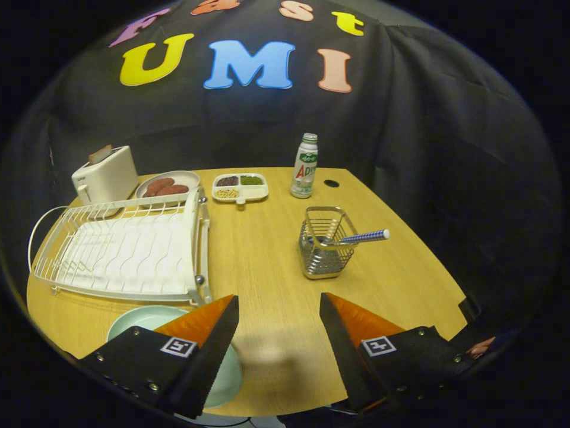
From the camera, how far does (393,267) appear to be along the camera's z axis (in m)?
0.331

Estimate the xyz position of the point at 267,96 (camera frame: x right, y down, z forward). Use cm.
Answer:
(-6.9, -55.0, 65.5)

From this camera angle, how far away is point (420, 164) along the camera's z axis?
69.1 cm

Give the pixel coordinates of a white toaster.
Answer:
[105,174]

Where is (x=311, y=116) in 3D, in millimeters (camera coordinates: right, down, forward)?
(116, -492, 749)

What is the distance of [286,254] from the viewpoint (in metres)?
0.356

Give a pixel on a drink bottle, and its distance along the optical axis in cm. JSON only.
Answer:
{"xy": [304, 166], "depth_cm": 48.3}

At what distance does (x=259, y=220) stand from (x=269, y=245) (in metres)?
0.094

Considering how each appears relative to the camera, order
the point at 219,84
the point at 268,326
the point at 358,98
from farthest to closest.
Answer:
the point at 358,98, the point at 219,84, the point at 268,326

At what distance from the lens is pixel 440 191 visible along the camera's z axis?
62.6 centimetres

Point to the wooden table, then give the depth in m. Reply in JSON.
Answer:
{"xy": [265, 261], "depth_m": 0.337}

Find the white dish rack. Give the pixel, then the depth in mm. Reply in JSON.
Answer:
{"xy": [129, 249], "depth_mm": 301}

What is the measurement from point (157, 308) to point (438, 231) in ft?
3.202

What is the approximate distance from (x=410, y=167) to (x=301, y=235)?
0.738 m

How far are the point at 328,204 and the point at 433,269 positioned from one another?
34.3 centimetres

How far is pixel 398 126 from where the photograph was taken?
0.732 meters

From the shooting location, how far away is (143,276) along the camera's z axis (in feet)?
0.844

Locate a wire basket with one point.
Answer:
(326, 244)

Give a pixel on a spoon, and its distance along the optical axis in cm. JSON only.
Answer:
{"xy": [358, 239], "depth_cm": 25.3}

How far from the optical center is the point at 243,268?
1.048 feet

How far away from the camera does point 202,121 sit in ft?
2.093

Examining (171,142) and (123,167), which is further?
(171,142)

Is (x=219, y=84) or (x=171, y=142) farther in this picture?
(x=171, y=142)
